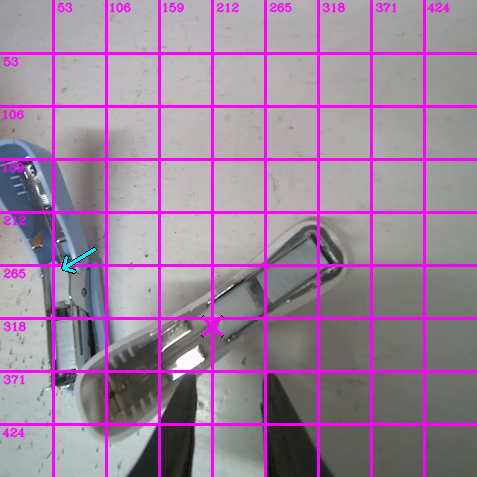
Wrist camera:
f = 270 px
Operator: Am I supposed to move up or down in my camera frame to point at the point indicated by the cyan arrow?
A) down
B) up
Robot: B
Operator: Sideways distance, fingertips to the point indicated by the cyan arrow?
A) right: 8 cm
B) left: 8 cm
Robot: B
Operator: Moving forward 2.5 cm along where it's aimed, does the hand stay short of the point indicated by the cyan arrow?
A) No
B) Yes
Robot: B
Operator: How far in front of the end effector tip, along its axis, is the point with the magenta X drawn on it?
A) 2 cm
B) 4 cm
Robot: A
